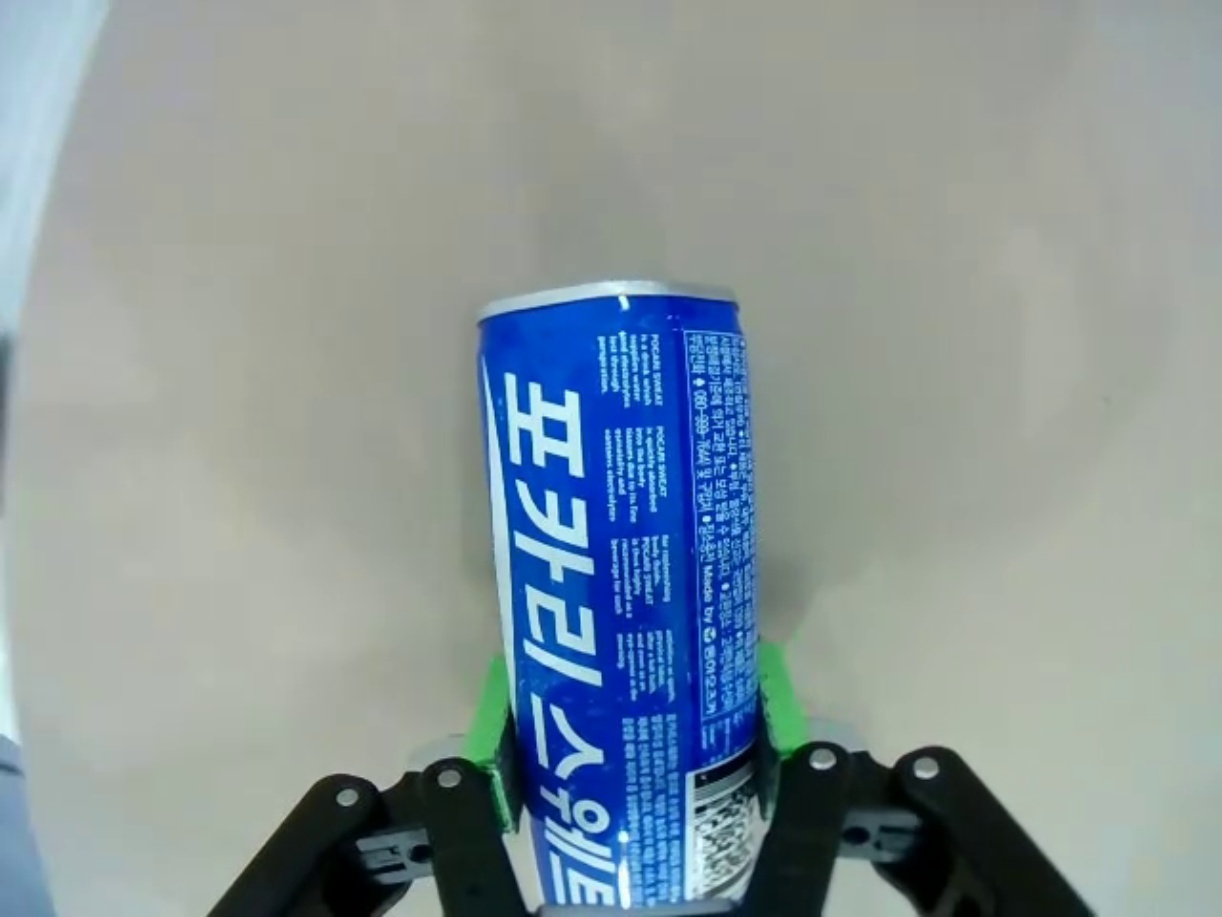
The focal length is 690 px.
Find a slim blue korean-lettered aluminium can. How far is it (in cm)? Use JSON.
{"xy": [613, 383], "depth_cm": 9.8}
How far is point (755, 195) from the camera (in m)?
0.15
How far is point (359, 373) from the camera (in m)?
0.15
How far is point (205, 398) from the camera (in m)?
0.15
